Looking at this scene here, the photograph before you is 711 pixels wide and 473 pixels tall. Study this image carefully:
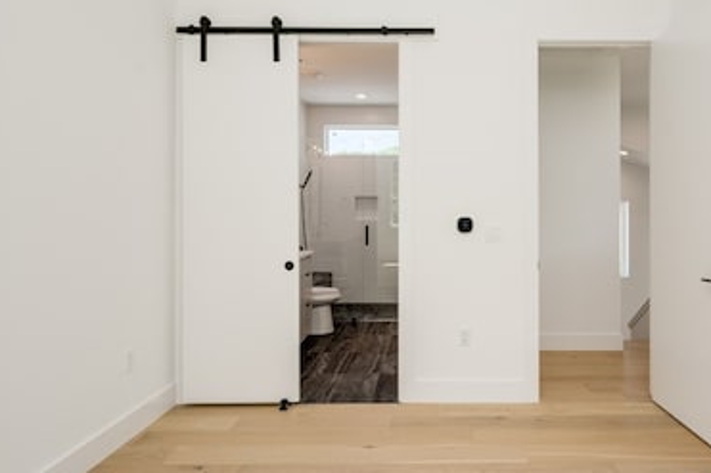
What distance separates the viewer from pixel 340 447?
257 cm

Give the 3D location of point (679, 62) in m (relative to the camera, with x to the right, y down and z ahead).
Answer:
(1.81, -0.97, 2.40)

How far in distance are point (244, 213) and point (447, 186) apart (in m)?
1.25

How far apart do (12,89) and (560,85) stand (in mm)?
3688

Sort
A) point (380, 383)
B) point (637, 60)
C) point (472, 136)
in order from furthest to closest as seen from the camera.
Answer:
1. point (637, 60)
2. point (380, 383)
3. point (472, 136)

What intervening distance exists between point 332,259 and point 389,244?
0.73 metres

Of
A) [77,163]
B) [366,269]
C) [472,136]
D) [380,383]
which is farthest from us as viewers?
[366,269]

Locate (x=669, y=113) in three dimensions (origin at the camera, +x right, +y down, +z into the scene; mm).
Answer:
(1823, -709, 2520)

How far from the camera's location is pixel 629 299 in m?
7.16

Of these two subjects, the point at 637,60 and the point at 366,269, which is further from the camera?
the point at 366,269

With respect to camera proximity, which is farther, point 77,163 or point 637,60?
point 637,60

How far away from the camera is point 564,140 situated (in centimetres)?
399

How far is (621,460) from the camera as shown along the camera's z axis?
220cm

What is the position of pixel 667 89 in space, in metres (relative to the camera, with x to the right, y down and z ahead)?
(1.83, -0.86, 2.54)

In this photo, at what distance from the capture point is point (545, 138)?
158 inches

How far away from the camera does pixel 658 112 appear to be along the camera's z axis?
2.66 metres

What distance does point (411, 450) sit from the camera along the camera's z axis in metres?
2.46

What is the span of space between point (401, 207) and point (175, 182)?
1.37 m

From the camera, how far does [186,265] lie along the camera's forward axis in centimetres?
319

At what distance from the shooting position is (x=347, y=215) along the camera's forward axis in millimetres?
5943

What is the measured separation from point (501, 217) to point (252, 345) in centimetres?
171

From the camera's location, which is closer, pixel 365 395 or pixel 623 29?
pixel 623 29

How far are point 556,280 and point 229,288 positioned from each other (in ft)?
8.69
